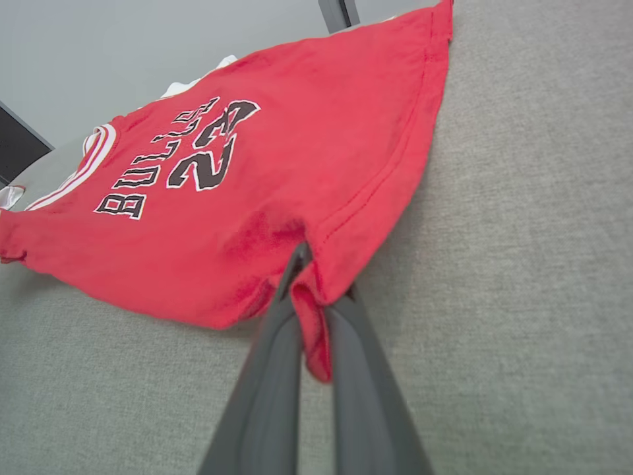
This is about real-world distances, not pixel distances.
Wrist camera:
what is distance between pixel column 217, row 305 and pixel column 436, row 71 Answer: 200 mm
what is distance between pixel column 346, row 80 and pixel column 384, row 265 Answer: 153 mm
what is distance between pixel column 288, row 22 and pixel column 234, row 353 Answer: 671 mm
